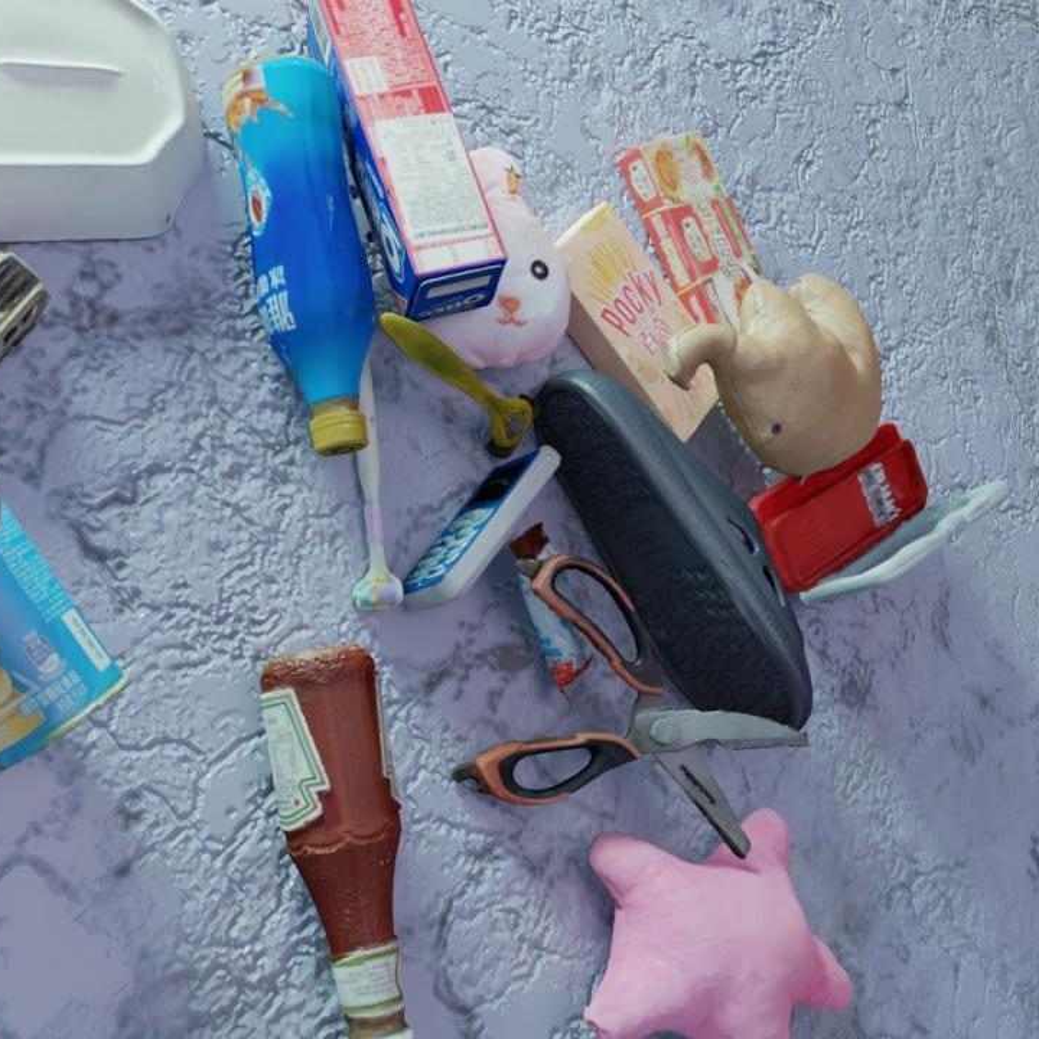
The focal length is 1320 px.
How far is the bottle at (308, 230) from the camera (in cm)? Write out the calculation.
Edges: (273, 55), (341, 452)
Physical size across the view ≈ 22.2 cm
Apparent size = √((341 - 273)² + (452 - 55)²) = 403 px
Depth = focal length × physical size / apparent size = 1320 × 22.2 / 403 = 72.7 cm
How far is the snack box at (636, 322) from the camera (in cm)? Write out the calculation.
Edges: (563, 233), (703, 419)
Physical size across the view ≈ 15.9 cm
Apparent size = √((703 - 563)² + (419 - 233)²) = 233 px
Depth = focal length × physical size / apparent size = 1320 × 15.9 / 233 = 90.1 cm
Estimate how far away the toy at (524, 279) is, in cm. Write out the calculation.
Edges: (519, 163), (464, 362)
Physical size across the view ≈ 12.7 cm
Apparent size = √((519 - 464)² + (362 - 163)²) = 206 px
Depth = focal length × physical size / apparent size = 1320 × 12.7 / 206 = 81.4 cm
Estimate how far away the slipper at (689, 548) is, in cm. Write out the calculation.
Edges: (587, 369), (792, 728)
Physical size across the view ≈ 25.7 cm
Apparent size = √((792 - 587)² + (728 - 369)²) = 413 px
Depth = focal length × physical size / apparent size = 1320 × 25.7 / 413 = 82.1 cm
